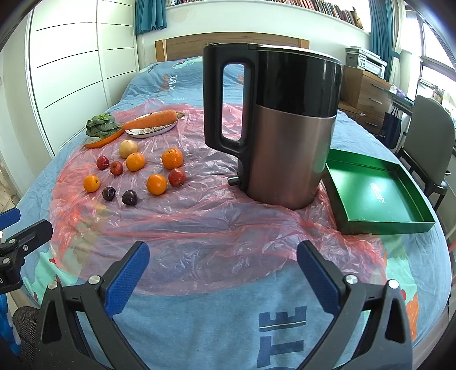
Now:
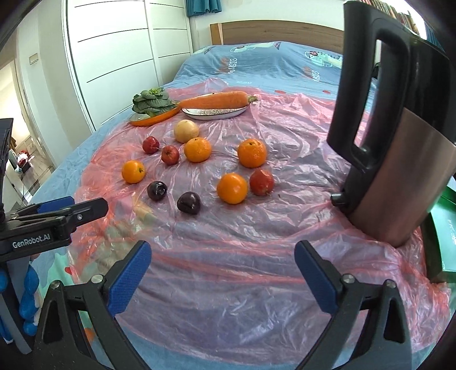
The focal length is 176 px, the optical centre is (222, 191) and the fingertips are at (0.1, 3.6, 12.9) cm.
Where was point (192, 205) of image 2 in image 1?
[131, 199]
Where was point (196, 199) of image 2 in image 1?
[134, 194]
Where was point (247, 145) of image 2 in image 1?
[167, 153]
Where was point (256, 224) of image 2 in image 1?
[172, 204]
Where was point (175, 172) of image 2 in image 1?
[121, 180]
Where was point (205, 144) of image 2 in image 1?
[140, 157]
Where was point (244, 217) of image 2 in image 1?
[165, 201]
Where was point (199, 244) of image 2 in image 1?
[135, 221]
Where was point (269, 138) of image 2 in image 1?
[186, 146]
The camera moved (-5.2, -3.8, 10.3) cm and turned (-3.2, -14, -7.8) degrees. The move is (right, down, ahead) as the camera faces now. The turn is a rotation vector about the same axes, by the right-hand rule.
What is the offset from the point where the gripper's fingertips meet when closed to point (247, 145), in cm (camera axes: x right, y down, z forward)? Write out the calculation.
Same point in image 1: (167, 153)
Lens distortion: too large to triangulate
Depth ≈ 25.2 cm
Right of the camera ≈ 3.6 cm
Down from the camera ≈ -6.8 cm
From the fingertips = (right, down, depth) − fingertips = (3.6, -6.8, 25.2) − (0.1, 3.6, 12.9) = (3.5, -10.4, 12.3) cm
Between the fingers? no
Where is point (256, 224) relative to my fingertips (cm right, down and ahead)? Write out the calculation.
Same point in image 1: (172, 204)
Lens distortion: too large to triangulate
Depth ≈ 19.1 cm
Right of the camera ≈ 3.8 cm
Down from the camera ≈ 3.7 cm
From the fingertips = (right, down, depth) − fingertips = (3.8, 3.7, 19.1) − (0.1, 3.6, 12.9) = (3.7, 0.1, 6.2) cm
Between the fingers? no
